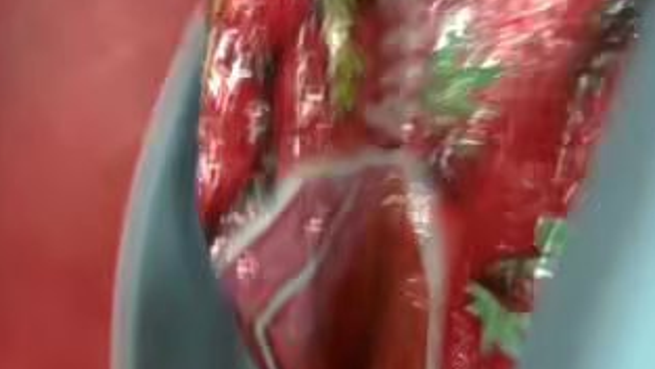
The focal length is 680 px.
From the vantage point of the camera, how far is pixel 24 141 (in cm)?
10.9

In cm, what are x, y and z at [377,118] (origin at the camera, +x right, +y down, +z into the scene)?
(0.6, -0.7, 8.1)

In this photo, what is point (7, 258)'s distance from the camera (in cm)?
11.1

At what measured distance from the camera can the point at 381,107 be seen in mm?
81

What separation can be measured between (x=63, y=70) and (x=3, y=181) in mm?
21

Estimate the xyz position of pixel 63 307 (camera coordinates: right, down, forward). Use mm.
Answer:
(-44, 20, 110)

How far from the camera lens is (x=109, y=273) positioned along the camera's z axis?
108 millimetres

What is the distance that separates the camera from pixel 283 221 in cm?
8.3

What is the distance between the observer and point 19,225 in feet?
0.36

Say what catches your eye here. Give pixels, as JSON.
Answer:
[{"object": "red snack wrapper", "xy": [363, 296]}]

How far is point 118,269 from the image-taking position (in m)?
0.11

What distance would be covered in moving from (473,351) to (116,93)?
6.6 cm

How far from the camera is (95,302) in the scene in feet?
0.35
